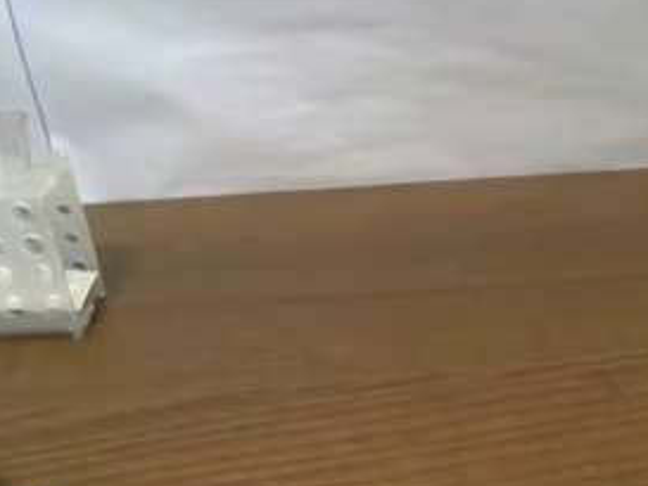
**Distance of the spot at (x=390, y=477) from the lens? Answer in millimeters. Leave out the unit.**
349

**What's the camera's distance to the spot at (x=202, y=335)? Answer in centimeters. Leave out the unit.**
46.8

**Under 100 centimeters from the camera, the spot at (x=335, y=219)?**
yes

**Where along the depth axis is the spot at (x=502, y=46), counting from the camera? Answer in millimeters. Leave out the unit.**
588

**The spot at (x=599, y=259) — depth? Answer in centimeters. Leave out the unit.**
50.4

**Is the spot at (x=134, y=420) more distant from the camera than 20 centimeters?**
yes

